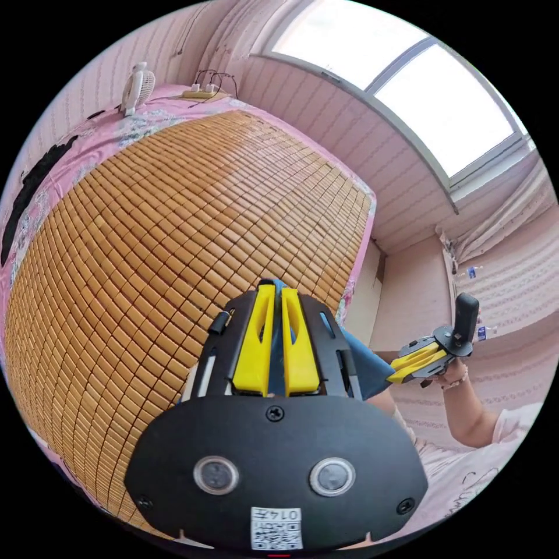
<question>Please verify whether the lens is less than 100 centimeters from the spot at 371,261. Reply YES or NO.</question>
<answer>NO.</answer>
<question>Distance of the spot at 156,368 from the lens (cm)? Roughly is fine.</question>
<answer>23 centimeters.</answer>
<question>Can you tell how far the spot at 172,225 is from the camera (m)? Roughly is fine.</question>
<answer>0.32 meters.</answer>
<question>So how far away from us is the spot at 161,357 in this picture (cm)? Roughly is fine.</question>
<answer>24 centimeters.</answer>
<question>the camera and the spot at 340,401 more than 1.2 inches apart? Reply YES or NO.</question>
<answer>YES.</answer>
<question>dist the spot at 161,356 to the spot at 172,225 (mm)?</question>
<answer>288 millimeters.</answer>
